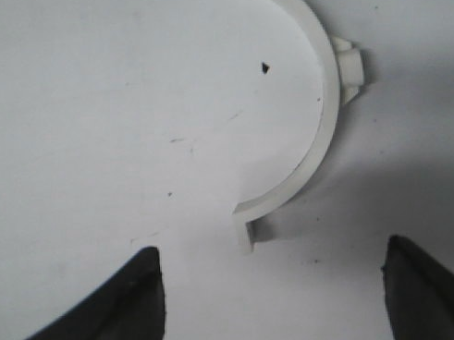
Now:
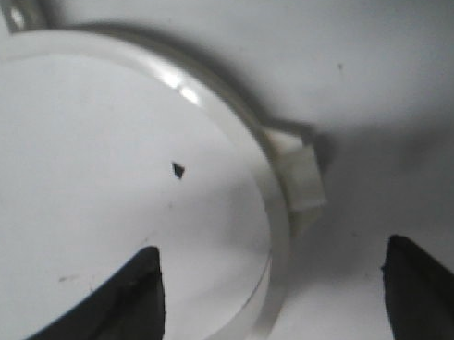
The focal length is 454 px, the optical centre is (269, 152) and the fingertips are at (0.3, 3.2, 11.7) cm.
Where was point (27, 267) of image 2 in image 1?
[151, 130]
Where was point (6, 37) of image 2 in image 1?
out of view
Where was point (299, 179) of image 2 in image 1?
[348, 64]
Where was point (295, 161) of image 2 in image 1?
[348, 54]
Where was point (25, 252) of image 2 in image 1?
[152, 119]
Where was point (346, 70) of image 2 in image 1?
[380, 10]
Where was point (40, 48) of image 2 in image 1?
out of view
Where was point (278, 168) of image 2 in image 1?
[337, 57]
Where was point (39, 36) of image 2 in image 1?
out of view
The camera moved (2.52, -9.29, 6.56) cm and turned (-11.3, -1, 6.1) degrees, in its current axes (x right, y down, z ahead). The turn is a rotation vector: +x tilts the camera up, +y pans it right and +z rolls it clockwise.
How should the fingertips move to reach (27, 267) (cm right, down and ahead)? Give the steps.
Same point in image 1: (151, 130)
Lens distortion: small
Corrected for the turn = (151, 130) rotated by (11.3, 1, -6.1) degrees = (150, 51)
Disparity in y = 51 - 267 = -216 px
Pixels from centre = 51 - 152 = -101 px
Depth = (focal length × move down - pixels from centre × move ahead) / disparity = (454 × (-9.29) - (-101) × 6.56) / (-216) = (-4217.66 - (-662.56)) / (-216) = -3555.1 / (-216) = 16.5 cm
Right of the camera = (x - centre x) × depth / focal length = (27 - 269) × 16.5 / 454 = -8.8 cm
Down from the camera = (y - centre y) × depth / focal length = (267 - 152) × 16.5 / 454 = 4.2 cm
Offset = (right, down, depth) - fingertips = (-8.8, 4.2, 16.5) - (0.3, 3.2, 11.7) = (-9.1, 1.0, 4.8) cm
Between the fingers? no
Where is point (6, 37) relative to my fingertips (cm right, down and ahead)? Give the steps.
Same point in image 1: out of view, so can't triangulate
Depth by eye ≈ 12.5 cm
Right of the camera = (x - centre x) × depth / focal length = (6 - 269) × 12.5 / 454 = -7.2 cm
Down from the camera = (y - centre y) × depth / focal length = (37 - 152) × 12.5 / 454 = -3.2 cm
Offset = (right, down, depth) - fingertips = (-7.2, -3.2, 12.5) - (0.3, 3.2, 11.7) = (-7.5, -6.4, 0.8) cm
Between the fingers? no
